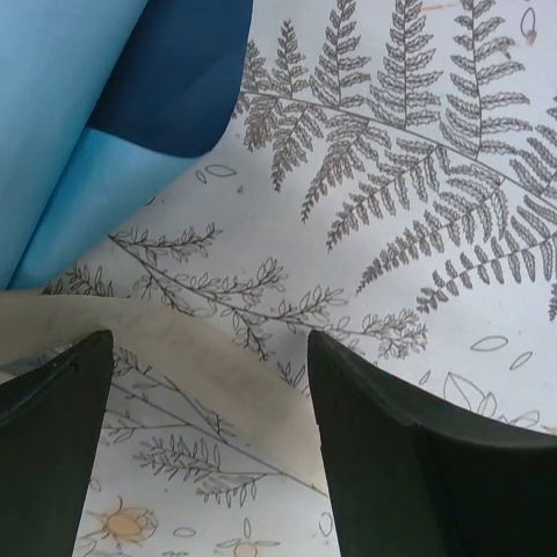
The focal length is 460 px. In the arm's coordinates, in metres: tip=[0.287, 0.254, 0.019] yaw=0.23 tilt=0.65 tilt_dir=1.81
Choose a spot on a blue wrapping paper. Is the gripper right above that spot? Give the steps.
Blue wrapping paper: at (9, 127)
Going straight down, the gripper lands at: (208, 336)
Offset right in the picture ≈ -0.036 m
Offset up in the picture ≈ 0.061 m
Picture right, in the arm's axes = (cos(yaw), sin(yaw)) = (cos(0.23), sin(0.23)) = (0.974, 0.228)
Picture up, in the arm's axes = (-sin(yaw), cos(yaw)) = (-0.228, 0.974)
Move = offset right × picture right + offset up × picture up = -0.036 × (0.974, 0.228) + 0.061 × (-0.228, 0.974) = (-0.049, 0.051) m
New position = tip + move = (0.287, 0.254) + (-0.049, 0.051) = (0.238, 0.305) m
Distance to move = √((-0.049)² + 0.051²) = 0.071 m
Lined up (within 0.02 m)? 0.071 ≥ 0.02, so no
